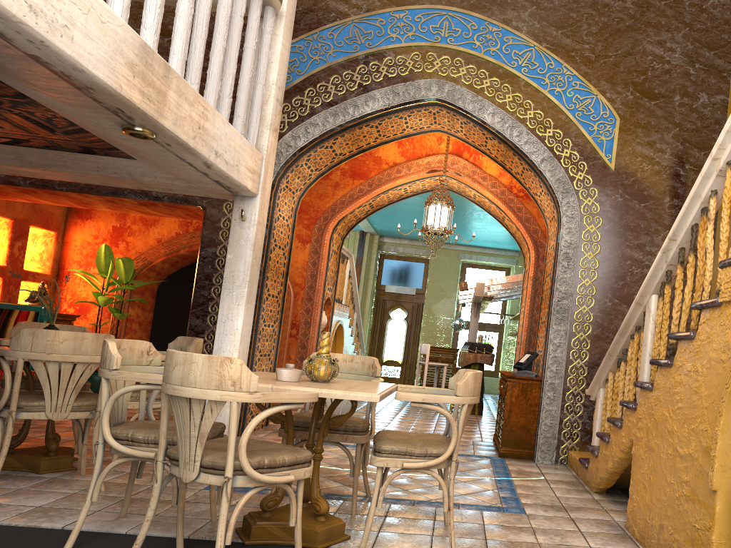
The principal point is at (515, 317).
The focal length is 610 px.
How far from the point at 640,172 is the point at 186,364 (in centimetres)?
624

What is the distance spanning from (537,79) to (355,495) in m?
5.63

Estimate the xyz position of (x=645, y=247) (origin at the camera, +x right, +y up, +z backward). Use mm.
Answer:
(1703, 905, -7821)

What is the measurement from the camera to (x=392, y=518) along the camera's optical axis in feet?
15.0

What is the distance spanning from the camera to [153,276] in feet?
35.3

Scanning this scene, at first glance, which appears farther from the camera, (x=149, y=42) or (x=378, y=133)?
(x=378, y=133)

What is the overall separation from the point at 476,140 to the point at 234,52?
4.18 meters

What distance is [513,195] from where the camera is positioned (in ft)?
35.9

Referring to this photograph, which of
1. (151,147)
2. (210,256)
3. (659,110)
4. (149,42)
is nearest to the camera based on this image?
(149,42)

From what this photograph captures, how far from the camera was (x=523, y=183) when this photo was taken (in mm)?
8664

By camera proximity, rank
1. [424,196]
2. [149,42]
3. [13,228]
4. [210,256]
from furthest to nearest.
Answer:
[424,196] → [13,228] → [210,256] → [149,42]

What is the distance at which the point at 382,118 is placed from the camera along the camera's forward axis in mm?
7808

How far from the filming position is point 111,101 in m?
3.29

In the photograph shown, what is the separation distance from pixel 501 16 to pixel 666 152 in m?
2.77

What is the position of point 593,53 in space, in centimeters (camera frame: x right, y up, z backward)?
(100, 343, -788)

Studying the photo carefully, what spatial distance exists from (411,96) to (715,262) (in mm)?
4409

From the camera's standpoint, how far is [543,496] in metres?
5.75

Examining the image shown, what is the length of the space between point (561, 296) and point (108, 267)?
762cm

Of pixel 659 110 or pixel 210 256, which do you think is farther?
pixel 659 110

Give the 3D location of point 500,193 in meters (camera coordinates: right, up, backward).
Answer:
(-0.24, 2.24, -10.91)

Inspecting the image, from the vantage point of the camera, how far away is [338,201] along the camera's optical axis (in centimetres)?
1067

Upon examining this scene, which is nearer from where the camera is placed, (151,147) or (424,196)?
(151,147)

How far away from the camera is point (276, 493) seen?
393 centimetres
